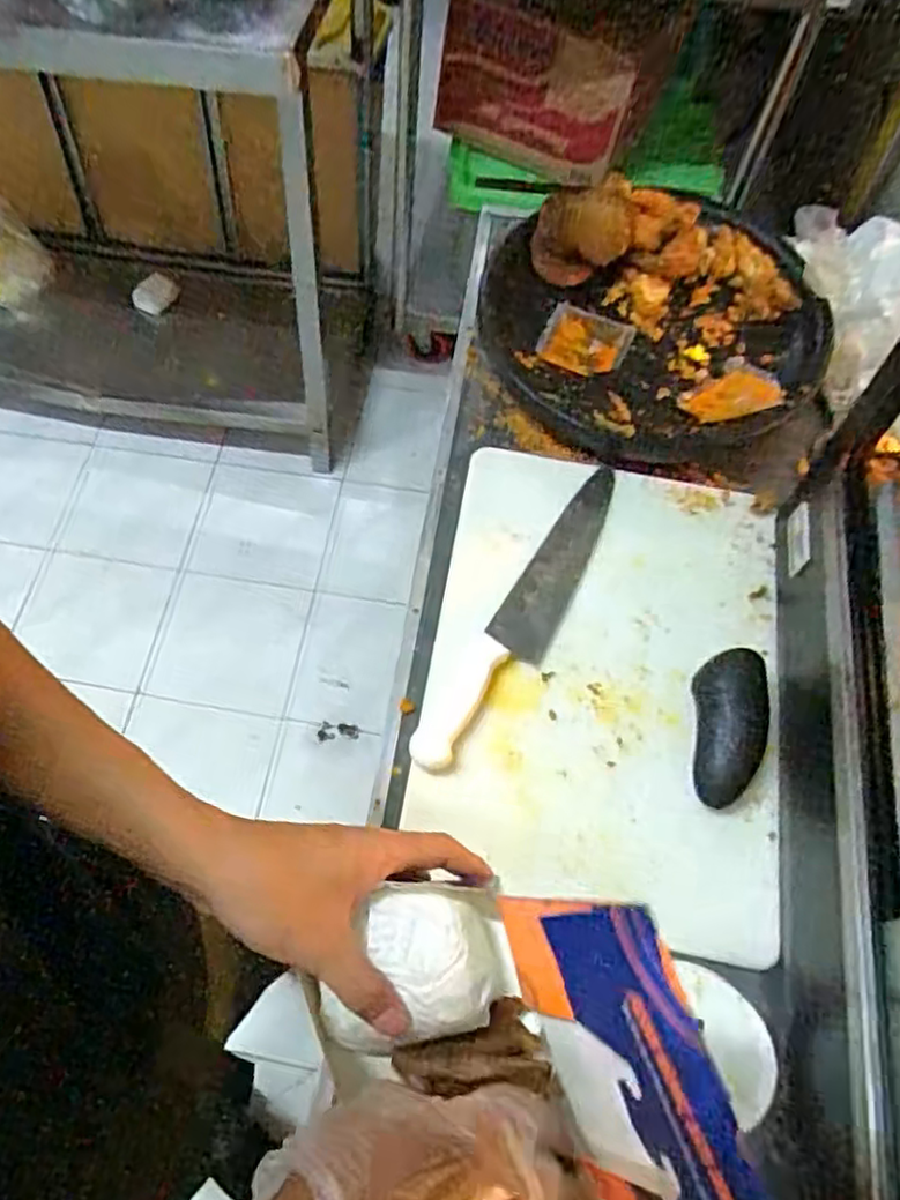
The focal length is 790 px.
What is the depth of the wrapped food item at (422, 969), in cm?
39.6
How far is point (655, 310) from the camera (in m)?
0.800
